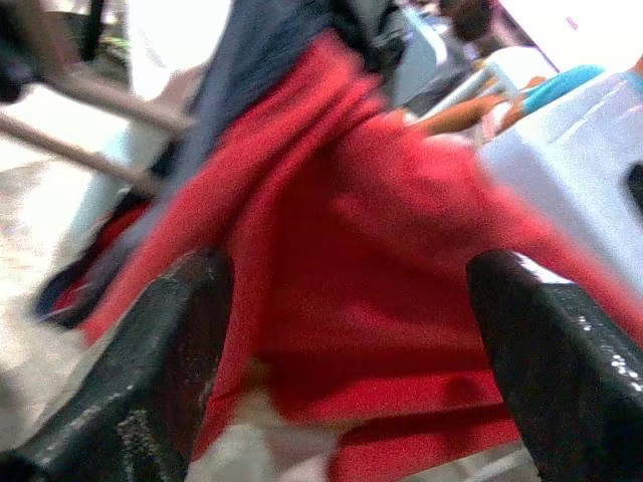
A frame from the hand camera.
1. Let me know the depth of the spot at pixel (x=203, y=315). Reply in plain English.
Somewhere near 3.0 in.
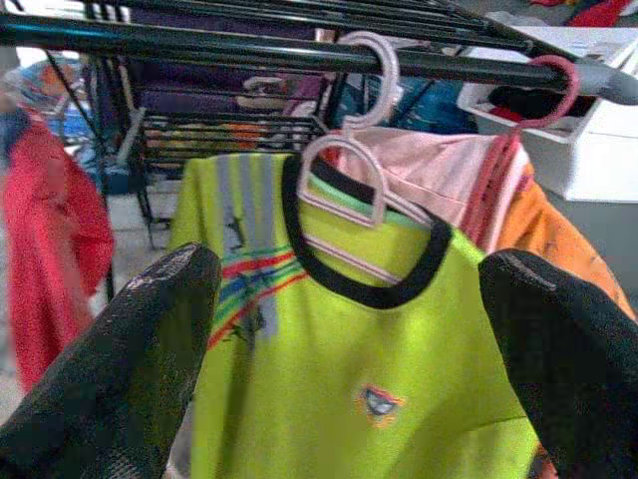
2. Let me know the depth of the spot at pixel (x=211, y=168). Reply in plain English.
Somewhere near 13.5 in.
